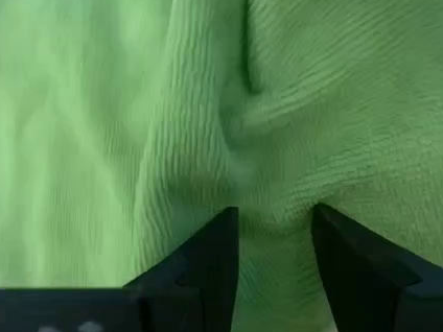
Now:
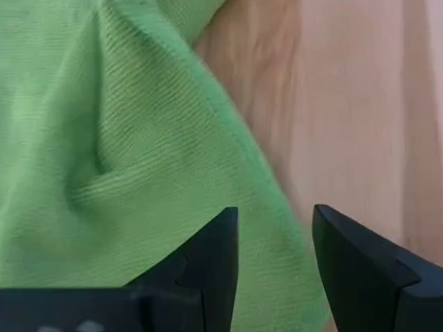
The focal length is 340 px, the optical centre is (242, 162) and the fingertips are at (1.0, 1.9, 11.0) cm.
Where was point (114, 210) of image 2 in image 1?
[275, 141]
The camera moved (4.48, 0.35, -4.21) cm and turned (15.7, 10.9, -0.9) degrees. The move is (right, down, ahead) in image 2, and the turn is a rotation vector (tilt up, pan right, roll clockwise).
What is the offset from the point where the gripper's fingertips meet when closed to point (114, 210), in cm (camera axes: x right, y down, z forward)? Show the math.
In image 1: (275, 141)
Lens distortion: small
Without the rotation = (275, 141) rotated by (-15.7, -10.9, 0.9) degrees = (209, 236)
Shift in x = 209 - 114 = 95 px
Pixels from centre = 209 - 242 = -33 px
Depth = (focal length * move right - pixels from centre * move ahead) / shift = (340 * 4.48 - (-33) * (-4.21)) / 95 = (1523.2 - 138.93) / 95 = 1384.27 / 95 = 14.6 cm
Right of the camera = (x - centre x) * depth / focal length = (114 - 242) * 14.6 / 340 = -5.5 cm
Down from the camera = (y - centre y) * depth / focal length = (210 - 162) * 14.6 / 340 = 2.1 cm
Offset = (right, down, depth) - fingertips = (-5.5, 2.1, 14.6) - (1.0, 1.9, 11.0) = (-6.5, 0.2, 3.6) cm
Between the fingers? no
